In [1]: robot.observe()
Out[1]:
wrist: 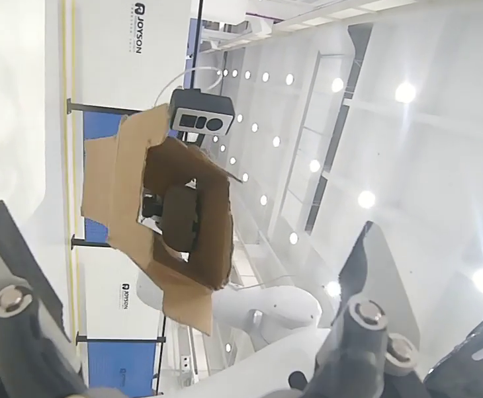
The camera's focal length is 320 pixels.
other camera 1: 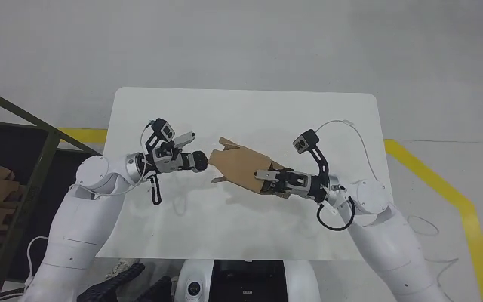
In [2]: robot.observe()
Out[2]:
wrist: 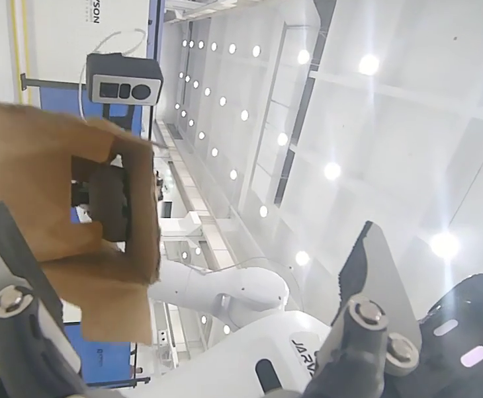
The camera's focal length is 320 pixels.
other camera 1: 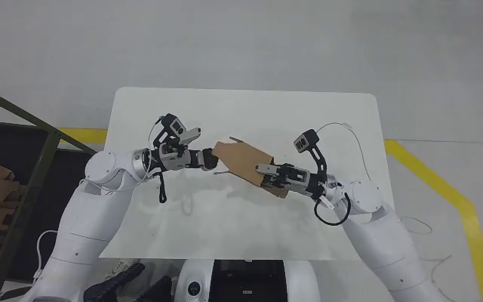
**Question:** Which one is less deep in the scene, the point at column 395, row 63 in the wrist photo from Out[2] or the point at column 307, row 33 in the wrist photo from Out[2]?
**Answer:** point at column 395, row 63 in the wrist photo from Out[2]

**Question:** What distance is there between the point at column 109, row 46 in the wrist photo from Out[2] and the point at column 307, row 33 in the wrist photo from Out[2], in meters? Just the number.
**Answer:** 4.77

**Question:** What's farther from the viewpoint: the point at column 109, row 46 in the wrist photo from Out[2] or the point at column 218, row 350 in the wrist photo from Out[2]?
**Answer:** point at column 109, row 46 in the wrist photo from Out[2]

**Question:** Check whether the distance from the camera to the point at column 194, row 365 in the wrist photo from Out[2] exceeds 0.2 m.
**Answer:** yes

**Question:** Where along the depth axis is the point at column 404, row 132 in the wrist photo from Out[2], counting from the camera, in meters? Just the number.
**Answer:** 4.75

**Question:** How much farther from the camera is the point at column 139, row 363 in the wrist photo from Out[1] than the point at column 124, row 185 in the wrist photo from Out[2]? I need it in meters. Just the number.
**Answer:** 3.42

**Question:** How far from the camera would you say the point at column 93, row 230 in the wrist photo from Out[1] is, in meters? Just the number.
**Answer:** 3.30

